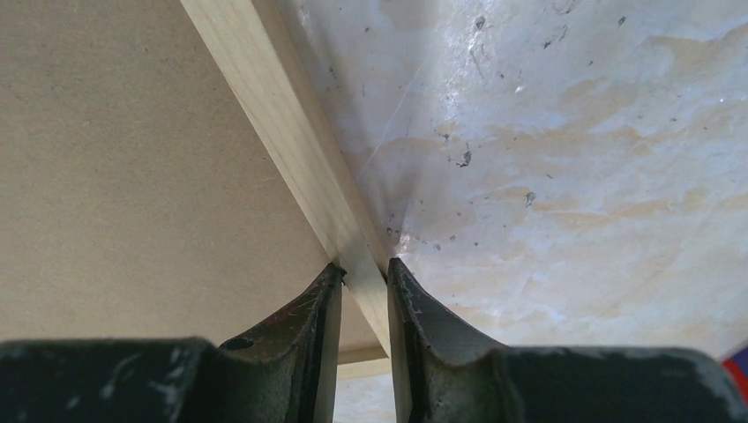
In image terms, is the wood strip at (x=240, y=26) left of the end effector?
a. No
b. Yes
b
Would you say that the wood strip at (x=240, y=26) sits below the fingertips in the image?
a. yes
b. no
b
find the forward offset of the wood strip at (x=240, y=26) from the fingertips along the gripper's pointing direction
1.0 centimetres
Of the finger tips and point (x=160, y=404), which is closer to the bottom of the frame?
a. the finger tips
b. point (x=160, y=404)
b
